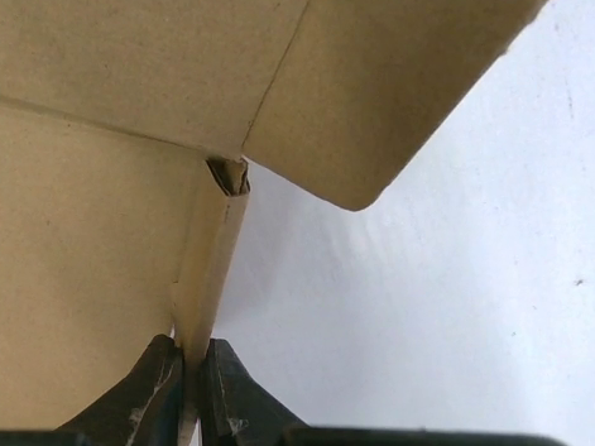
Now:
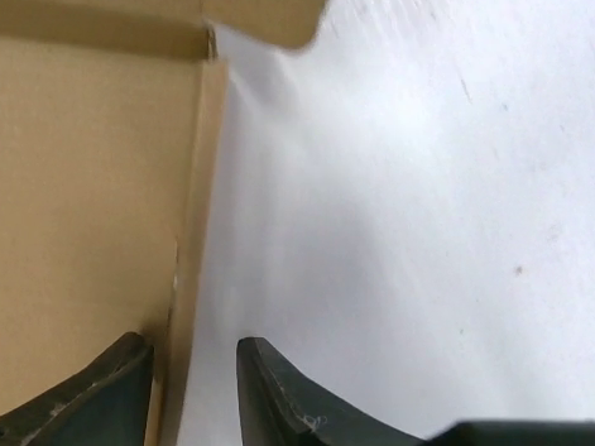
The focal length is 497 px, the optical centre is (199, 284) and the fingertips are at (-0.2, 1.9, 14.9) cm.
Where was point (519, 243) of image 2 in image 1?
[584, 258]
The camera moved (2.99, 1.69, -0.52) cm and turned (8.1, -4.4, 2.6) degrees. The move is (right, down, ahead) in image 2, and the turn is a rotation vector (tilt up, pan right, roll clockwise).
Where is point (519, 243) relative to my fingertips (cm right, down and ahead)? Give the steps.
Same point in image 1: (584, 258)
Lens distortion: small
Without the rotation = (584, 258) rotated by (-8.1, 4.4, -2.6) degrees = (649, 309)
Parallax in x = 649 - 519 = 130 px
Pixels from centre = 649 - 199 = 450 px
Depth = (focal length * move right - pixels from centre * move ahead) / parallax = (497 * 2.99 - 450 * (-0.52)) / 130 = (1486.03 - (-234)) / 130 = 1720.03 / 130 = 13.2 cm
Right of the camera = (x - centre x) * depth / focal length = (519 - 199) * 13.2 / 497 = 8.5 cm
Down from the camera = (y - centre y) * depth / focal length = (243 - 284) * 13.2 / 497 = -1.1 cm
Offset = (right, down, depth) - fingertips = (8.5, -1.1, 13.2) - (-0.2, 1.9, 14.9) = (8.7, -3.0, -1.7) cm
Would closing now pinch that exact spot? no
